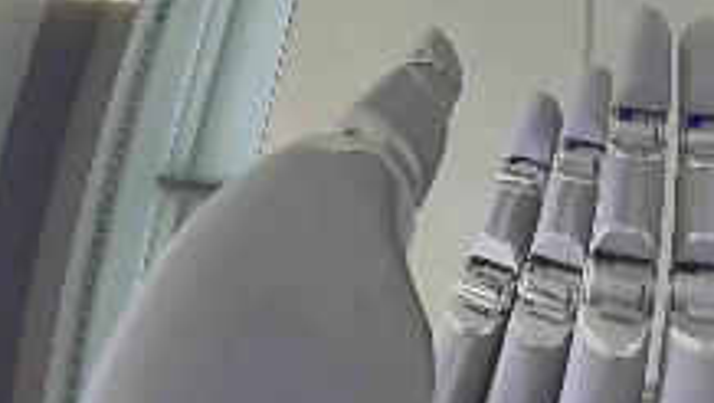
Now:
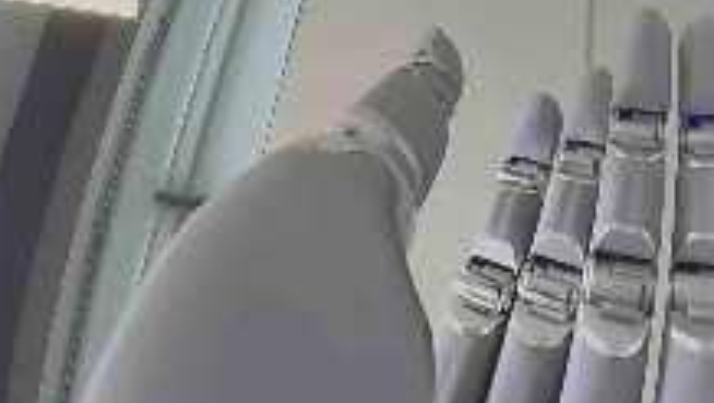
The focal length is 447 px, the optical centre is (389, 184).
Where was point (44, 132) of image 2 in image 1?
[45, 120]
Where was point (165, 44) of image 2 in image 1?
[164, 26]
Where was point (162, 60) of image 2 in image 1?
[161, 44]
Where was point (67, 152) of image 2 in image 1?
[68, 139]
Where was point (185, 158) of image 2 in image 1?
[186, 142]
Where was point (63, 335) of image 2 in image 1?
[70, 321]
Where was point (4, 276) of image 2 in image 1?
[10, 266]
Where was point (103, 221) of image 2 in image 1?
[106, 205]
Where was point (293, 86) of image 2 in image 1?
[292, 64]
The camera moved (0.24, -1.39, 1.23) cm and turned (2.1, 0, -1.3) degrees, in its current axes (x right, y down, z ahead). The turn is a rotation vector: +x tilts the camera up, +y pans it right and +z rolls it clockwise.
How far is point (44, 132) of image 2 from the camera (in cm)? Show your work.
Same point in image 1: (45, 120)
Lens distortion: too large to triangulate
Depth ~ 142.2 cm
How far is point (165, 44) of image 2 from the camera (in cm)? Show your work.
Same point in image 1: (164, 26)
Lens distortion: too large to triangulate
Depth ~ 157.0 cm
